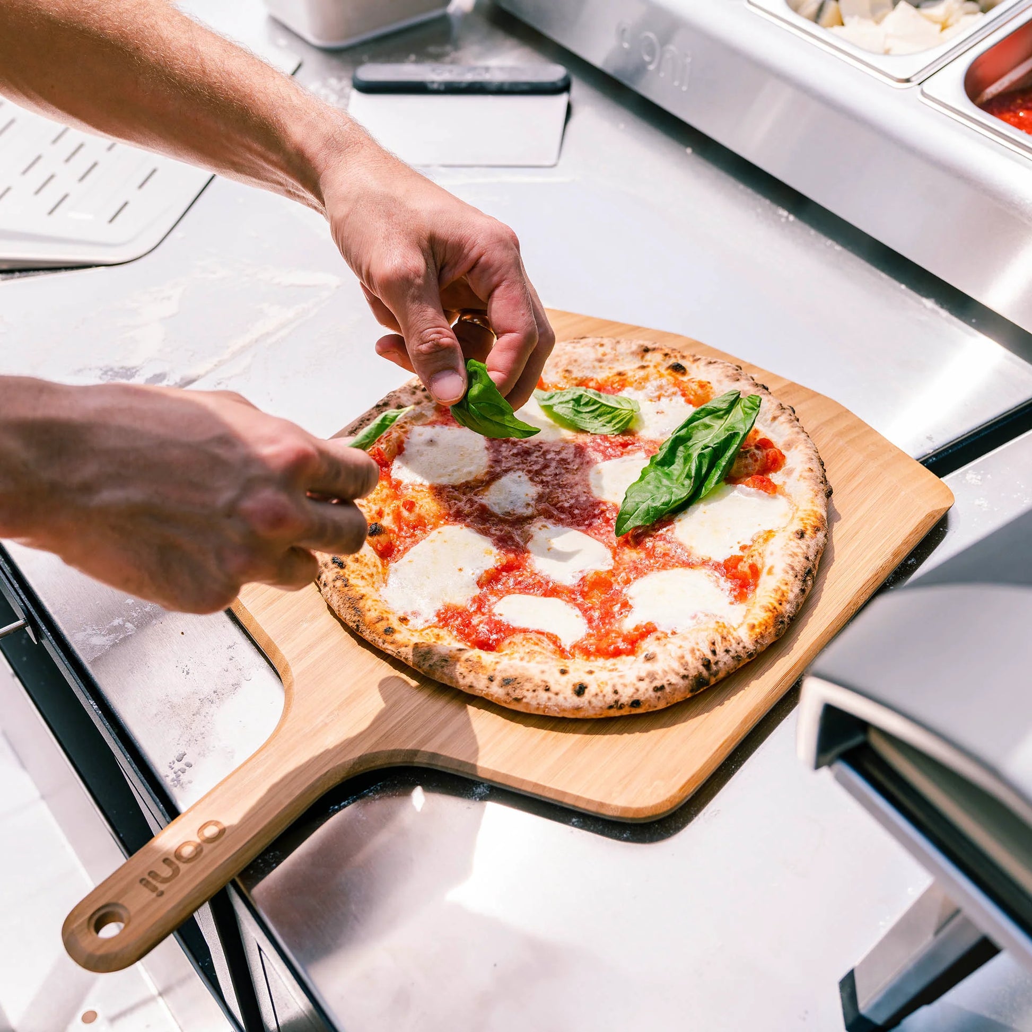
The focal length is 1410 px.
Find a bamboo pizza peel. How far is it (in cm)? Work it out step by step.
Position in the image: (484, 734)
Endpoints: (69, 914), (949, 492)
Span in the image = sqrt((949 - 69)**2 + (914 - 492)**2) = 976 px
Physical span ~ 52.7 cm
Distance from the camera = focal length * physical span / span in the image = 1410 * 52.7 / 976 = 76.1 cm
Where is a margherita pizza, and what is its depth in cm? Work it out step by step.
Position in the image: (558, 552)
Endpoints: (323, 585), (827, 486)
Span in the image = sqrt((827 - 323)**2 + (585 - 486)**2) = 514 px
Physical span ~ 30.6 cm
Distance from the camera = focal length * physical span / span in the image = 1410 * 30.6 / 514 = 83.9 cm
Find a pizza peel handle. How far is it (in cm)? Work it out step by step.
Position in the image: (197, 854)
Endpoints: (73, 959), (327, 752)
Span in the image = sqrt((327 - 73)**2 + (959 - 752)**2) = 328 px
Physical span ~ 16.4 cm
Distance from the camera = focal length * physical span / span in the image = 1410 * 16.4 / 328 = 70.5 cm
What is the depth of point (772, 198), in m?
1.13
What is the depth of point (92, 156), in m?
1.15
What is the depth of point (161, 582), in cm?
65.2
